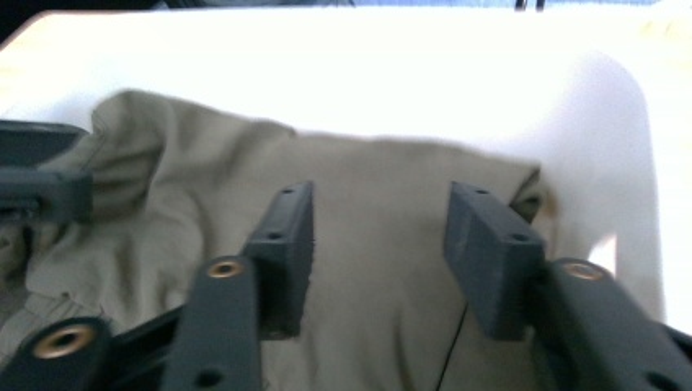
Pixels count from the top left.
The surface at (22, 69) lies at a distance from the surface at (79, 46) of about 7.3 centimeters.
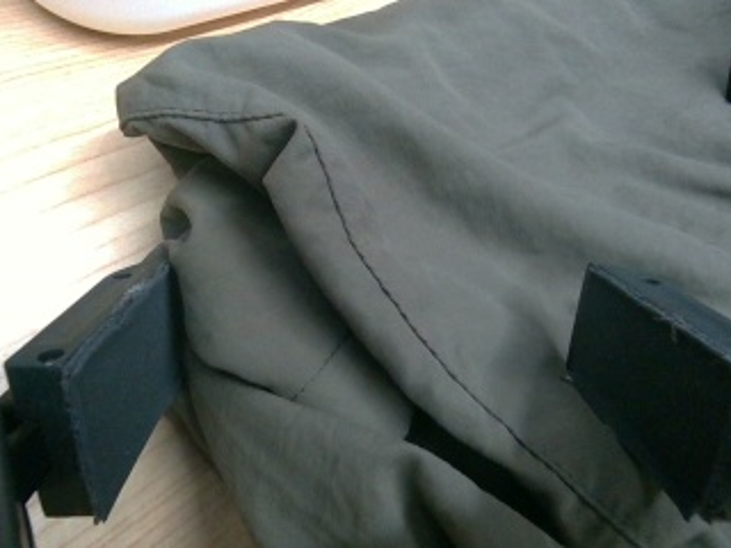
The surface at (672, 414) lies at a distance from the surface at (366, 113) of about 7.3 centimeters.
